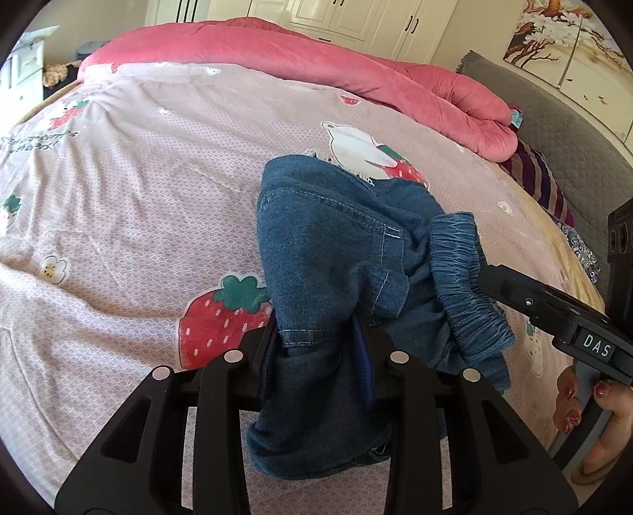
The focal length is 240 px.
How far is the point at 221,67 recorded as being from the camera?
15.07 inches

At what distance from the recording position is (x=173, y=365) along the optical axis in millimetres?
105

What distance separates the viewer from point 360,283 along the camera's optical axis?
114 millimetres

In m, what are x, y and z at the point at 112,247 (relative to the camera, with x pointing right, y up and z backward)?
(-0.147, 0.004, -0.131)

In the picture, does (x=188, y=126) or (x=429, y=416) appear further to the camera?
(x=188, y=126)

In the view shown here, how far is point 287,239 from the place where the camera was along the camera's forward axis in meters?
0.119

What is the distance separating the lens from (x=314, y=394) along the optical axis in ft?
0.275

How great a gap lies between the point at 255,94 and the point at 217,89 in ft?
0.225

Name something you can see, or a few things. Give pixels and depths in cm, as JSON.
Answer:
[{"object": "elastic waistband", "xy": [467, 285], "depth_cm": 12.2}, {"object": "pink quilt", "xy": [317, 67], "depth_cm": 43.2}, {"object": "pants", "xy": [336, 246], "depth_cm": 12.6}, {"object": "sheet", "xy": [158, 190], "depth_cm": 17.2}]

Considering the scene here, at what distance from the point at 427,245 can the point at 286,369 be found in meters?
0.116

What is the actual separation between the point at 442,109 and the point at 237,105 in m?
0.568

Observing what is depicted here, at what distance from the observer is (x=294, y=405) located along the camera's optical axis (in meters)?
0.078

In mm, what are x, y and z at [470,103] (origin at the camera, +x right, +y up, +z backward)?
(622, 598, -692)

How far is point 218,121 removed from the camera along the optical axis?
0.257 meters

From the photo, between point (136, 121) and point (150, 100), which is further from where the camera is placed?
point (150, 100)

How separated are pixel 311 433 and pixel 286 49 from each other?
2.077 ft

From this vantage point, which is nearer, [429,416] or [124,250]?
[429,416]

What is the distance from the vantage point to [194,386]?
0.065 meters
